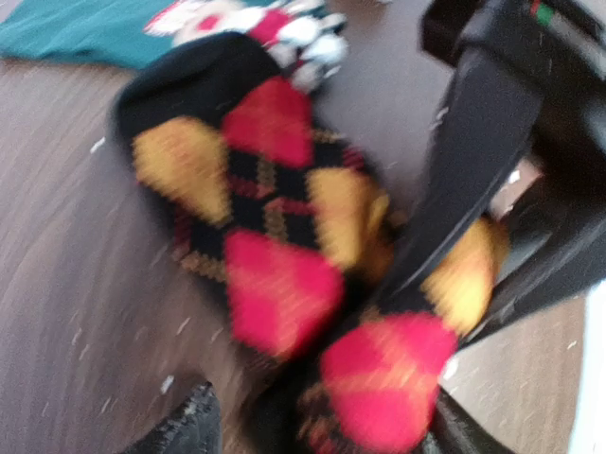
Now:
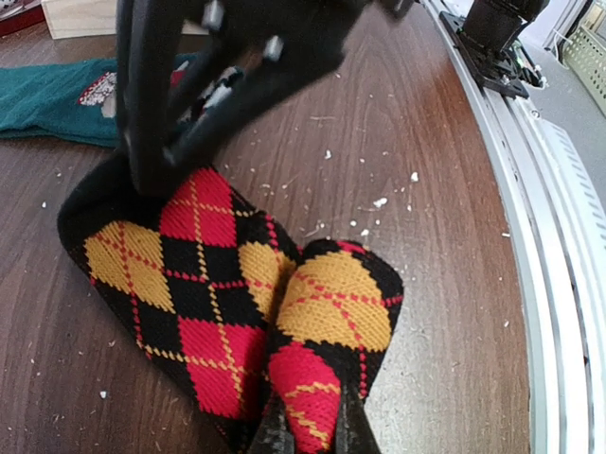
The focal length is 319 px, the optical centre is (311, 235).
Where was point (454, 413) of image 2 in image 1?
[518, 427]
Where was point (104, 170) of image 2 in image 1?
moved
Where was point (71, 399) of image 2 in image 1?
[122, 387]
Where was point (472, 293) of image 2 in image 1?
[552, 309]
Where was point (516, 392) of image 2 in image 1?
[569, 412]
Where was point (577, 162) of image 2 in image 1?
out of view
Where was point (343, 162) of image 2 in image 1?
hidden
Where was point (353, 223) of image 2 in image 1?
hidden
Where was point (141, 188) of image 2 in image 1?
moved
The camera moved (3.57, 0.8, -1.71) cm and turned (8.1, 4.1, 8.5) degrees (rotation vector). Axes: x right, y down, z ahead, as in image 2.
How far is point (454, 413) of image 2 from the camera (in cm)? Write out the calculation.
Match in image 1: (518, 427)
Lens distortion: too large to triangulate
Estimated depth ≈ 11.6 cm
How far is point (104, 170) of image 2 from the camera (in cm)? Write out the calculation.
Match in image 1: it moved, so can't triangulate
Estimated depth ≈ 11.2 cm
